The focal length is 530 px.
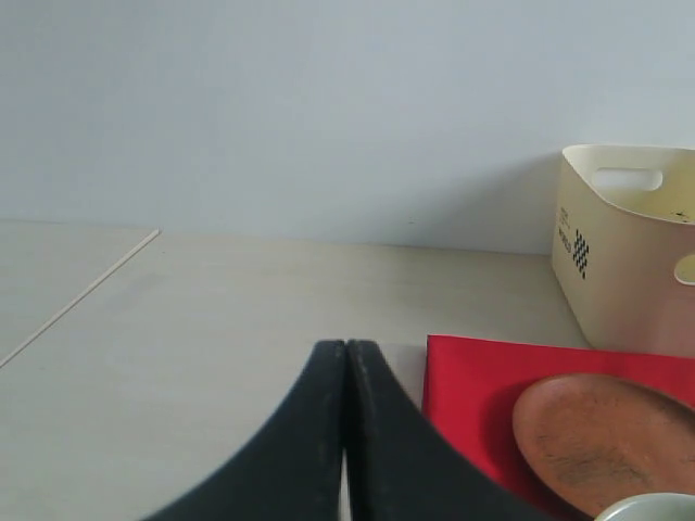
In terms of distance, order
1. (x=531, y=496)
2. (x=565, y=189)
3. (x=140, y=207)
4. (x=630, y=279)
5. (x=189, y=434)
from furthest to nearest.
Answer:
(x=140, y=207) > (x=565, y=189) > (x=630, y=279) > (x=189, y=434) > (x=531, y=496)

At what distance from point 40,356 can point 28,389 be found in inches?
1.78

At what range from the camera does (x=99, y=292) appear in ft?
1.956

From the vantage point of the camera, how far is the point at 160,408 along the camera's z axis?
0.432m

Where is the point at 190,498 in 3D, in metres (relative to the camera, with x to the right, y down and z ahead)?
(-0.018, 0.030, 0.061)

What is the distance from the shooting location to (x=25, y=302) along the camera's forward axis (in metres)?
0.578

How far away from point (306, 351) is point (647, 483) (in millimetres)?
290

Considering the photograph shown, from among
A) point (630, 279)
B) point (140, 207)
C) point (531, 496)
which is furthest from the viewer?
point (140, 207)

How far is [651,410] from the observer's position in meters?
0.411

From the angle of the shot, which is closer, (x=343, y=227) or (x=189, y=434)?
(x=189, y=434)

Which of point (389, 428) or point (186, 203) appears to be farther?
point (186, 203)

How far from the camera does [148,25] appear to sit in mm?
644

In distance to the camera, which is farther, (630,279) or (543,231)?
(543,231)

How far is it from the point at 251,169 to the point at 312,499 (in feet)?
2.173

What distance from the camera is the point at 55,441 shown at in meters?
0.404

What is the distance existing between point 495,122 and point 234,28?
32.6 cm

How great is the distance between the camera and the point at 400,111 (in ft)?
2.111

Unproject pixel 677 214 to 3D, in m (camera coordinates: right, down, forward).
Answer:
(0.385, -0.026, 0.628)

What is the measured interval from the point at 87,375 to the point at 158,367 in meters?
0.059

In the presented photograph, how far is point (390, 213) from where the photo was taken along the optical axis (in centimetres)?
69.9

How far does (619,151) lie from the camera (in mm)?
619

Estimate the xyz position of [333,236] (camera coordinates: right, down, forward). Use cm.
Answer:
(-1.6, -0.1, 72.4)

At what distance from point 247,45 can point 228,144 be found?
0.127 m
